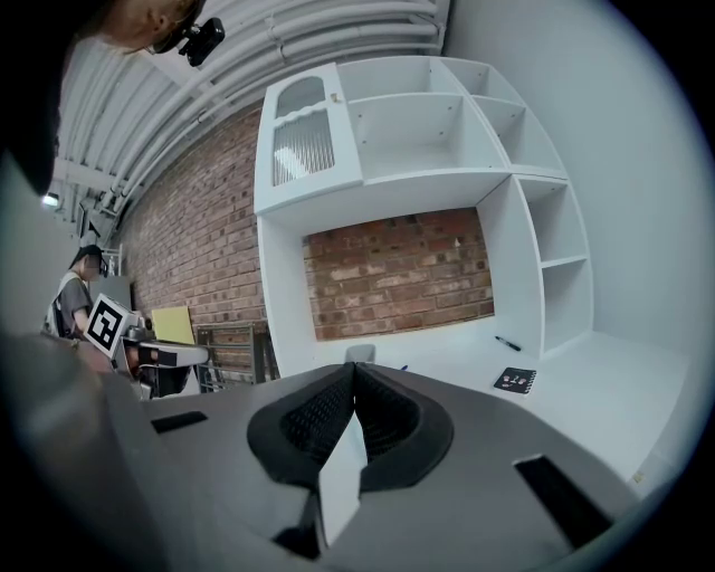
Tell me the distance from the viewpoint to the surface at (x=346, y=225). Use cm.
61.5 cm
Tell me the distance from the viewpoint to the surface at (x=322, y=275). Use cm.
70.5 cm
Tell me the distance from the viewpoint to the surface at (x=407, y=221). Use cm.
65.7 cm
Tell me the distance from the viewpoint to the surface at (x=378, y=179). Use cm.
36.4 cm
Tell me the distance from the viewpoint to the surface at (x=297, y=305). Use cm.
55.0 cm
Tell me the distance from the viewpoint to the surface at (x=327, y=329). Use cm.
70.3 cm
